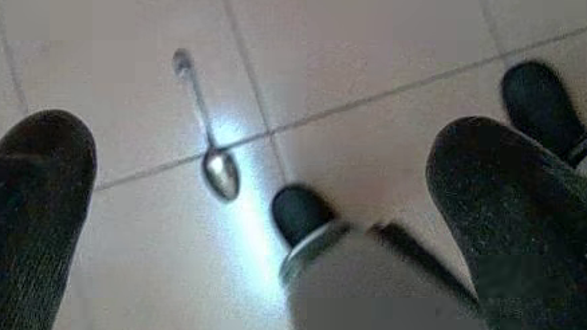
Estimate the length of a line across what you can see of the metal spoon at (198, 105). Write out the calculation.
Physical size ≈ 19.7 cm
Edge pixels: (179, 49), (230, 200)
Size in pixels = sqrt((230 - 179)^2 + (200 - 49)^2) = 159 px
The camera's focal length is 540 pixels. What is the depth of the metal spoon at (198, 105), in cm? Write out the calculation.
Distance = focal length * physical size / size in pixels = 540 * 19.7 / 159 = 66.9 cm
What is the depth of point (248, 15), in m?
0.665
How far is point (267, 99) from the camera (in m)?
0.661
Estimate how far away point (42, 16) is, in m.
0.691
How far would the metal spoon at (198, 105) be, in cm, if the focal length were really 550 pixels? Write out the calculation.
Distance = focal length * physical size / size in pixels = 550 * 19.7 / 159 = 68.1 cm
